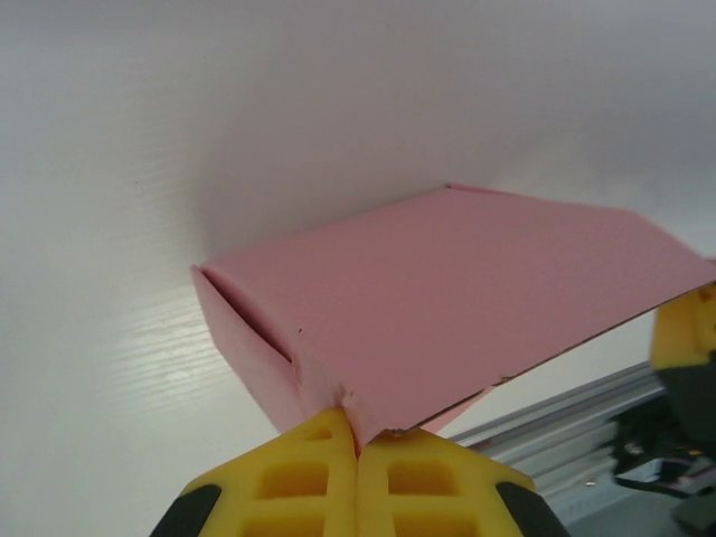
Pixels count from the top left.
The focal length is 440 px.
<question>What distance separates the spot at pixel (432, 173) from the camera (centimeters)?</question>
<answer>24.6 cm.</answer>
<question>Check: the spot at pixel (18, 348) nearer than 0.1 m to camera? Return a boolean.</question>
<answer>False</answer>
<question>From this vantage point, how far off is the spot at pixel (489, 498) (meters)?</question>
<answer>0.059 m.</answer>
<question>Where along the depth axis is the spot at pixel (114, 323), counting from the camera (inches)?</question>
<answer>8.5 in.</answer>
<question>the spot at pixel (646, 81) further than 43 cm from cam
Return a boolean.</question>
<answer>False</answer>
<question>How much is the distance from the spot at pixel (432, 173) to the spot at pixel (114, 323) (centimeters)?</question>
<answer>18.4 cm.</answer>
